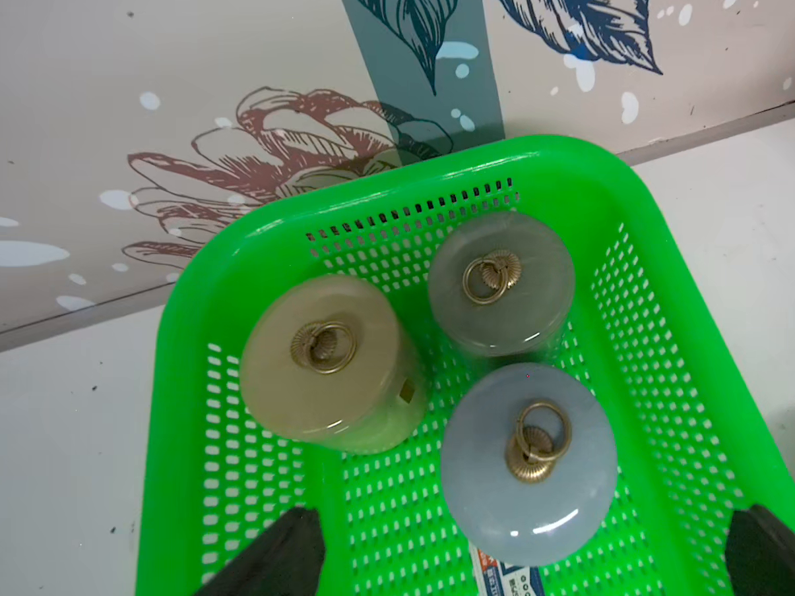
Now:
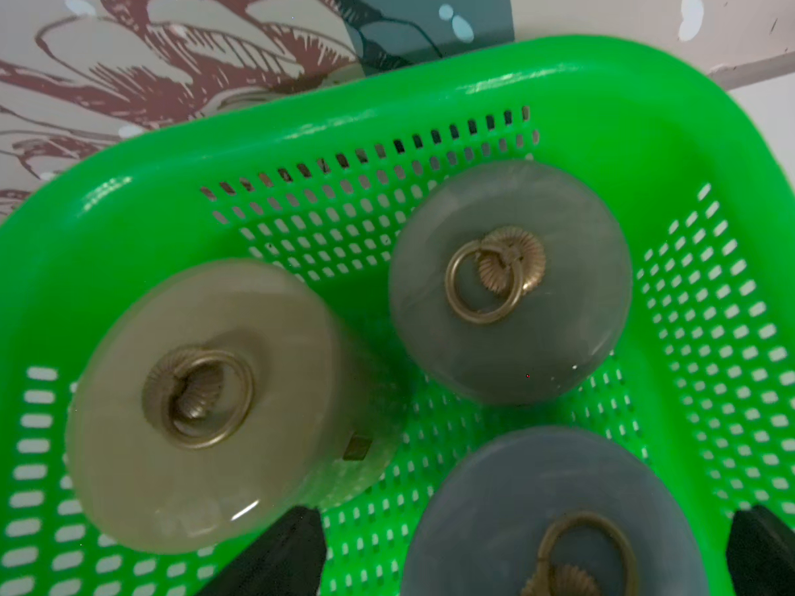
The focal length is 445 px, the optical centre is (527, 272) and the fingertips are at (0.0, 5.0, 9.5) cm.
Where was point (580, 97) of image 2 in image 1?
[543, 172]
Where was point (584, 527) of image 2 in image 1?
[541, 407]
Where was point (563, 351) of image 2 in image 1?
[532, 320]
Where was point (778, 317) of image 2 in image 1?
[660, 299]
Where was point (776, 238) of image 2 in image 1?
[659, 254]
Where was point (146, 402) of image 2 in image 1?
[294, 351]
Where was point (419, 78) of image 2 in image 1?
[442, 163]
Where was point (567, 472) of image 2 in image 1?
[532, 382]
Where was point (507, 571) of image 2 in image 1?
[501, 430]
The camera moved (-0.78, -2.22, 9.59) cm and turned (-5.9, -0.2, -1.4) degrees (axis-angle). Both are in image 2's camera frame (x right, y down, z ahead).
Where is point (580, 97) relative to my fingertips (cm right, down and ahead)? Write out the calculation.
Same point in image 1: (543, 172)
Lens distortion: small
Corrected for the turn = (543, 172) rotated by (5.9, 0.2, 1.4) degrees = (548, 123)
Parallax in x = 548 - 580 = -32 px
Pixels from centre = 548 - 527 = 21 px
Depth = (focal length · move right - pixels from centre · move ahead) / parallax = (445 · (-0.78) - 21 · 9.59) / (-32) = (-347.1 - 201.39) / (-32) = -548.49 / (-32) = 17.1 cm
Right of the camera ≈ 2.1 cm
Down from the camera ≈ -6.3 cm
Offset = (right, down, depth) - fingertips = (2.1, -6.3, 17.1) - (0.0, 5.0, 9.5) = (2.1, -11.3, 7.6) cm
Between the fingers? no
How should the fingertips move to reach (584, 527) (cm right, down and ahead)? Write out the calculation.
Same point in image 1: (541, 407)
Lens distortion: small
Corrected for the turn = (541, 407) rotated by (5.9, 0.2, 1.4) degrees = (540, 359)
Parallax in y = 359 - 527 = -168 px
Pixels from centre = 359 - 272 = 87 px
Depth = (focal length · move down - pixels from centre · move ahead) / parallax = (445 · (-2.22) - 87 · 9.59) / (-168) = (-987.9 - 834.33) / (-168) = -1822.23 / (-168) = 10.8 cm
Right of the camera ≈ 1.4 cm
Down from the camera ≈ 5.8 cm
Offset = (right, down, depth) - fingertips = (1.4, 5.8, 10.8) - (0.0, 5.0, 9.5) = (1.4, 0.8, 1.3) cm
Between the fingers? maybe
